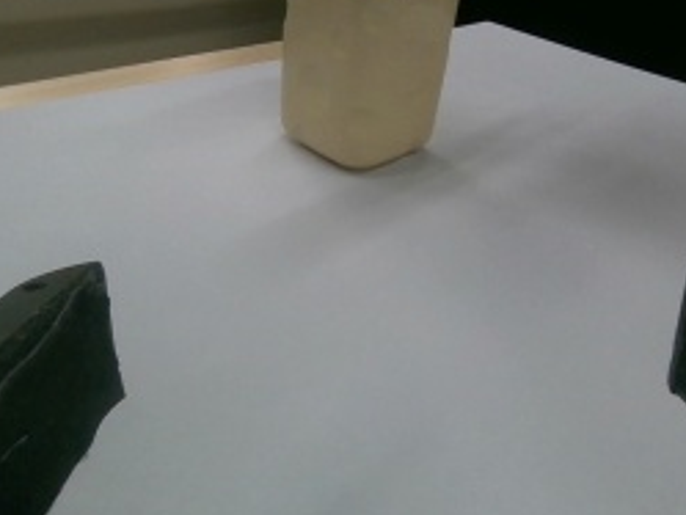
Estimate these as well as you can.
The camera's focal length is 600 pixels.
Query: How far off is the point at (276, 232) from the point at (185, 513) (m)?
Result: 0.156m.
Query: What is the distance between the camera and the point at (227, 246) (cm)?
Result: 29.2cm.
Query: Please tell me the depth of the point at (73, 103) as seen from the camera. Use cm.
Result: 41.1cm.
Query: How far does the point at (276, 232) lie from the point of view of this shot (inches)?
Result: 12.1in.
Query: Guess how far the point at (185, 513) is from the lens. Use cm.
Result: 17.9cm.
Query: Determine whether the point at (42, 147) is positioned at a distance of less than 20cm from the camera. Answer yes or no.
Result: No.
